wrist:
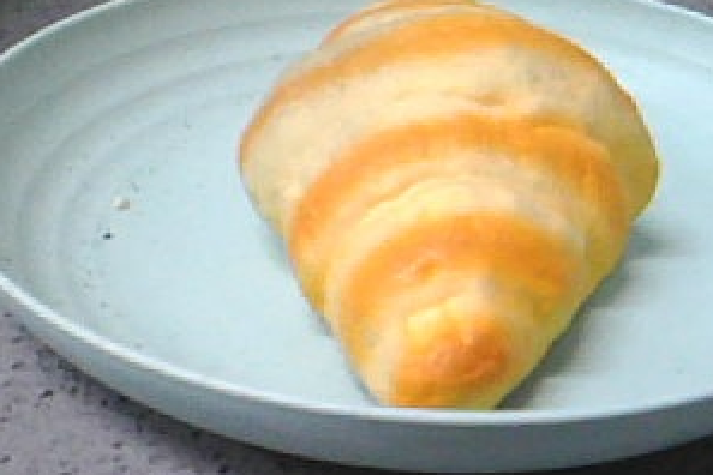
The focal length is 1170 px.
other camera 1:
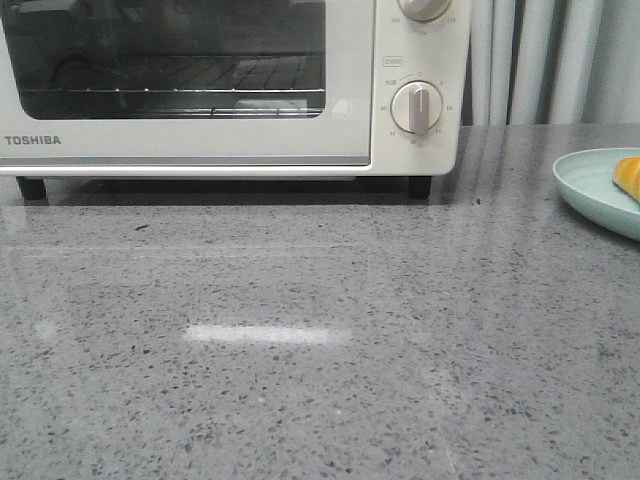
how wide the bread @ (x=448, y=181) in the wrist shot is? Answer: Approximately 77 mm
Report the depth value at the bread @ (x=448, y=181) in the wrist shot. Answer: Approximately 216 mm
